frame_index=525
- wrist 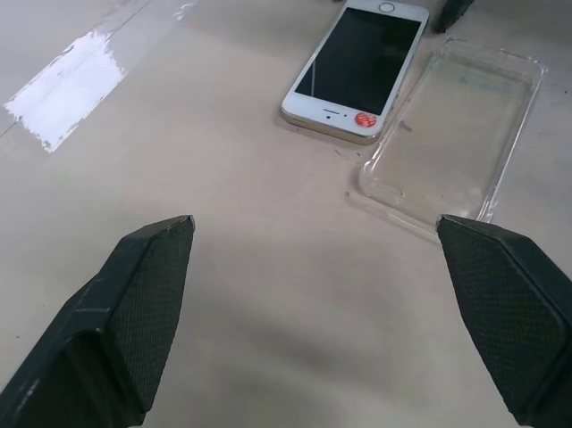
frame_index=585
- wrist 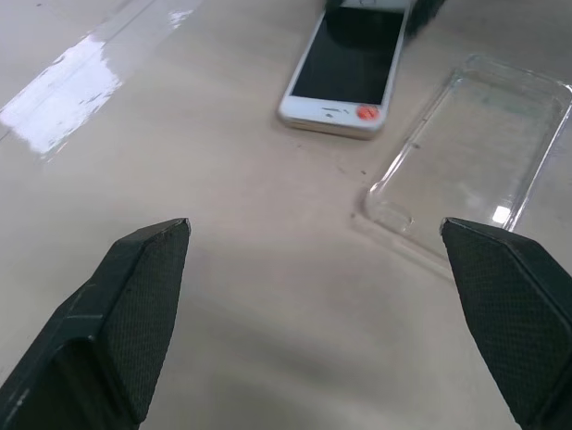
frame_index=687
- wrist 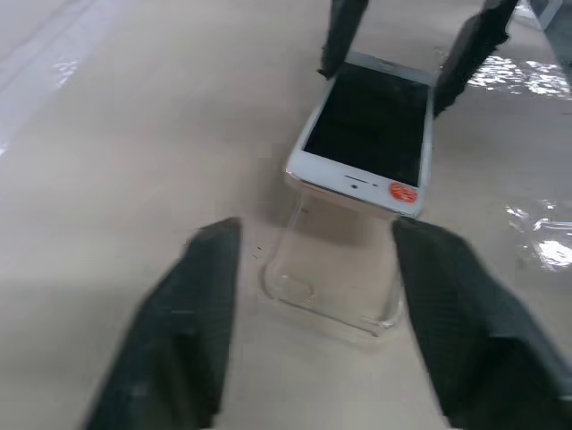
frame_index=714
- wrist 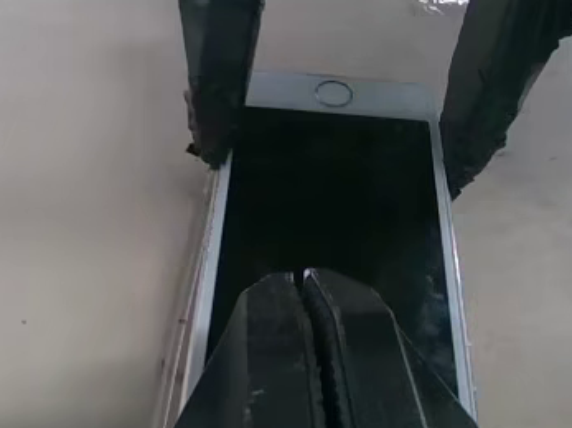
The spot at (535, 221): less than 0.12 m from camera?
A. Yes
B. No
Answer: B
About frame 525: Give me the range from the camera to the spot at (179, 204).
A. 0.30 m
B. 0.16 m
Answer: B
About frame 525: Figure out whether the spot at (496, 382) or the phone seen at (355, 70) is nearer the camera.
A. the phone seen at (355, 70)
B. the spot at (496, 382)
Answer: B
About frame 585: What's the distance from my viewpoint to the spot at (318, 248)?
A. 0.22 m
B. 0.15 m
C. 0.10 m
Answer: B
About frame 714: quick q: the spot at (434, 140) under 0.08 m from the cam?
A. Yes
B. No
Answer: B
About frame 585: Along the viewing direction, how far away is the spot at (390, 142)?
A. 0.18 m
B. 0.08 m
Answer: A
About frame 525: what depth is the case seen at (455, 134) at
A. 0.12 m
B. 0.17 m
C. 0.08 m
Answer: B
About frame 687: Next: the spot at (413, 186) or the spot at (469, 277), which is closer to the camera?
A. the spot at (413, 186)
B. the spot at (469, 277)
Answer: B
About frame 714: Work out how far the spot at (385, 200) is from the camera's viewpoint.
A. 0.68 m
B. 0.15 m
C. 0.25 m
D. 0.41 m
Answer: B
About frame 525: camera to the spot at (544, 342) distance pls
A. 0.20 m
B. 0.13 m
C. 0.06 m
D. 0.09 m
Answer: C
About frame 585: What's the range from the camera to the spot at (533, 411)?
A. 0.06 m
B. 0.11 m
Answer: A
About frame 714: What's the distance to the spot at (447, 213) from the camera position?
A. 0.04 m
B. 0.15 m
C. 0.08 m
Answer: B
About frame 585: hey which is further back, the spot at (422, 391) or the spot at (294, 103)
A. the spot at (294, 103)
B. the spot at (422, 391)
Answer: A
